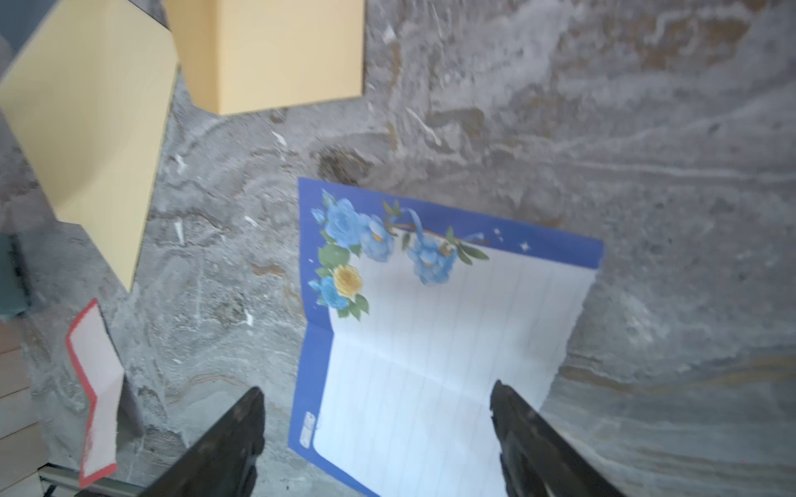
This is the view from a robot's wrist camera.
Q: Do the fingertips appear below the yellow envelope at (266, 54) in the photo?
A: Yes.
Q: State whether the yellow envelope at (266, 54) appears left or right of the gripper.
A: Left.
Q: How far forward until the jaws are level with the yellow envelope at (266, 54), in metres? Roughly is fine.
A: 0.14 m.
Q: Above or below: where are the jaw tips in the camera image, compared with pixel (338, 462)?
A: Above.
